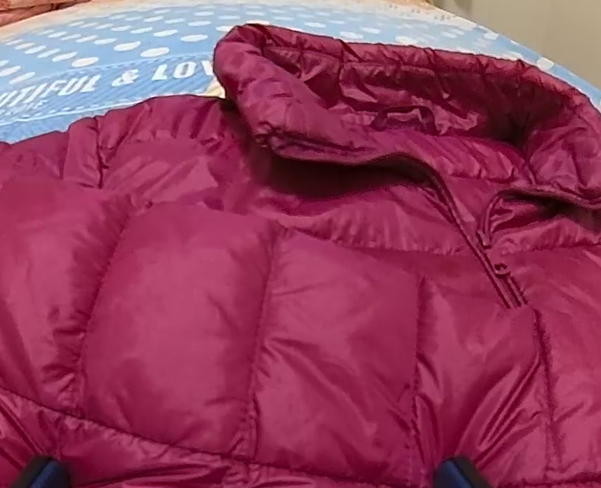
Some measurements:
Q1. What's the camera depth reading for the surface at x=556, y=249, in centimeters? Digits only.
A1. 18.6

Q2. What's the depth to the surface at x=405, y=356, in centimeters? Digits only.
A2. 11.4

Q3. checking depth order, the surface at x=301, y=23 or the surface at x=437, y=130 nearer the camera?
A3. surface at x=437, y=130

Q4. Could you estimate how far the surface at x=559, y=261 is from the camera, in centimeters? Digits only.
A4. 17.6

Q5. Estimate the distance between the camera and the surface at x=171, y=326. Give it in centimeters. Digits only.
A5. 10.7

Q6. Based on this photo, what's the distance between the surface at x=556, y=249 and the surface at x=171, y=326, in centimeters? Digits only.
A6. 17.6

